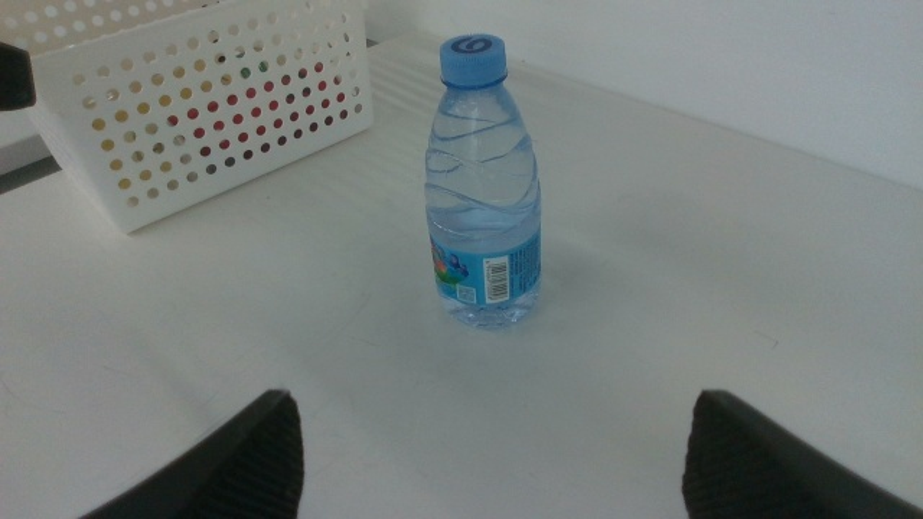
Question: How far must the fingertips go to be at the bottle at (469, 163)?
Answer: The bottle at (469, 163) sits 21.3 cm from the gripper's fingertips.

